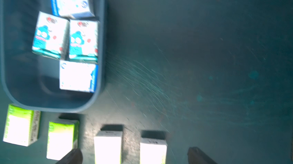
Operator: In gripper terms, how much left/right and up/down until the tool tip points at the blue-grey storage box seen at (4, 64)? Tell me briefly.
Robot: You'd go 0.218m left and 0.043m up.
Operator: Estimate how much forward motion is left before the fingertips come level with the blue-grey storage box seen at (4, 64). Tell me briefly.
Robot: About 0.128m, forward only.
